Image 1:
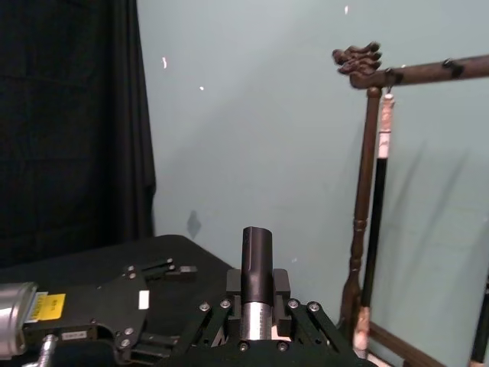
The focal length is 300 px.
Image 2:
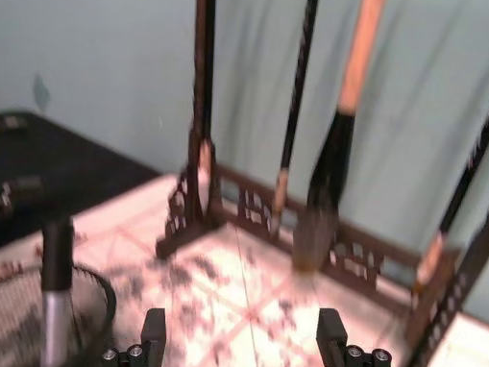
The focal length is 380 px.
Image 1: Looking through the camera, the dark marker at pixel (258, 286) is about 0.153 metres away.
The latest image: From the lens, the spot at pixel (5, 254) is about 0.444 metres away.
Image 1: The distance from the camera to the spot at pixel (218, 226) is 0.670 metres.
